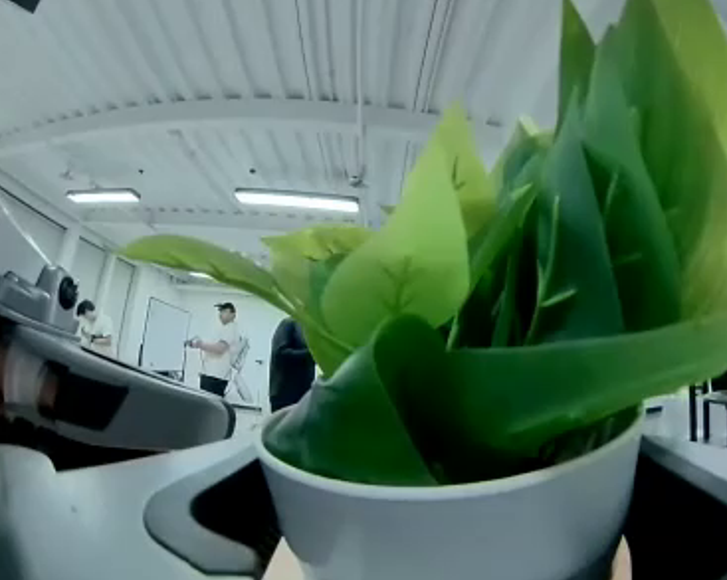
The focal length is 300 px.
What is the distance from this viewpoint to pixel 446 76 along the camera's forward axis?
1.579 metres

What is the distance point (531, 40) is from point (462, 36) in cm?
38.7

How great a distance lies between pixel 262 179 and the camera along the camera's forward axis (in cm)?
304.2

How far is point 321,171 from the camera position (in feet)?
9.184

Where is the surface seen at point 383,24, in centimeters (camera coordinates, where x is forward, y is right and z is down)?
(133.8, 0.9, -143.3)

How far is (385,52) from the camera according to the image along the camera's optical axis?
1510mm

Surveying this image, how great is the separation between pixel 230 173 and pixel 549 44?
9.669ft

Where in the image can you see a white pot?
(450, 555)

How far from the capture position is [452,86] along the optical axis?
5.367ft

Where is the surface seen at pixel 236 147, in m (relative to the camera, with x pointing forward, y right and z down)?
(2.592, -1.178, -1.241)

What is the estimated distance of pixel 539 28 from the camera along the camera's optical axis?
42.74 inches

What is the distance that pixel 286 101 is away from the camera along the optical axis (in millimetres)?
1954

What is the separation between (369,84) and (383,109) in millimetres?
197

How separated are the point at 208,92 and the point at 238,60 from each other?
41.2 cm

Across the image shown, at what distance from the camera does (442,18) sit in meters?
1.226
